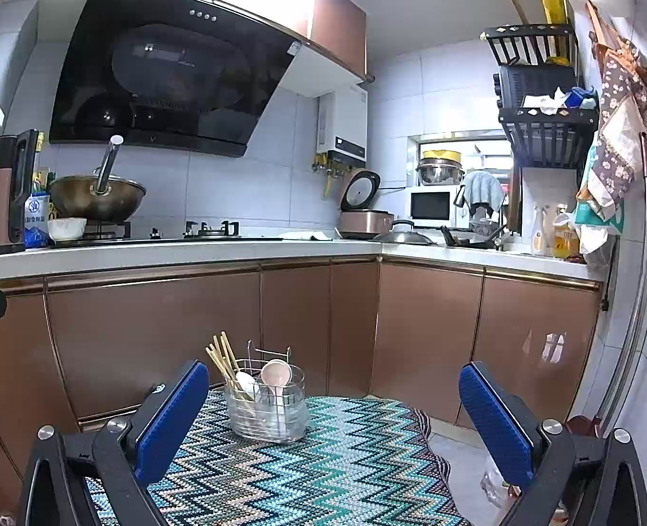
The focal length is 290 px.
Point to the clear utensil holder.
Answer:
[266,407]

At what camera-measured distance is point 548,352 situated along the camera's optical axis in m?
0.764

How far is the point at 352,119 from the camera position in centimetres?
166.1

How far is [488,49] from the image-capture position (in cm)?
126.4

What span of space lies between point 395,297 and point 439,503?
0.931 meters

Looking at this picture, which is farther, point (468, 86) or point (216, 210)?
point (468, 86)

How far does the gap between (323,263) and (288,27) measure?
973mm

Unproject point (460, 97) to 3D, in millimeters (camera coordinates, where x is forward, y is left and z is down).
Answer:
(1455, -824, -1025)

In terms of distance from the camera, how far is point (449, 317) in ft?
3.377

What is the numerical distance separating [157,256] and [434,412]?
1.161 metres

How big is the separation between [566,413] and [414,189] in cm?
143.1

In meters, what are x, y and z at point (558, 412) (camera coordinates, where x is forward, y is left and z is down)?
(0.709, -0.851, 0.533)

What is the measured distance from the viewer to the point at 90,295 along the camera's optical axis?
0.466 m

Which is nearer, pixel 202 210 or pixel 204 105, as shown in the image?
pixel 204 105

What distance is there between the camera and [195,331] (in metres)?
0.665

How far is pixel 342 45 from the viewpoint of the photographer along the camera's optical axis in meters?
1.148

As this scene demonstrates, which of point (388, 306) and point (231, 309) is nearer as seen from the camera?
point (231, 309)

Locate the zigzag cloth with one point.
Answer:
(307,486)

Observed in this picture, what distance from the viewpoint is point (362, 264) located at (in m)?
1.144
